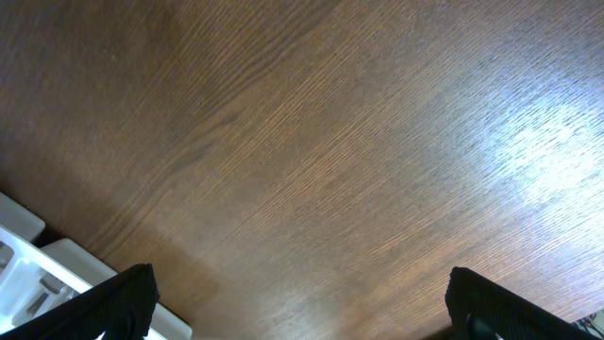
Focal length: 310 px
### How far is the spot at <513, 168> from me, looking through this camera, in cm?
Approx. 25.3cm.

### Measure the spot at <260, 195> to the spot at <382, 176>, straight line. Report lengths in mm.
Approx. 114mm.

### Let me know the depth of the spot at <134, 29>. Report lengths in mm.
Approx. 244mm.

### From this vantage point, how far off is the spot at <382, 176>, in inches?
Approx. 10.6in.

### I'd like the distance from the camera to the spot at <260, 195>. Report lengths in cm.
Approx. 29.0cm.

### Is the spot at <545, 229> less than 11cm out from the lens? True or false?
False.

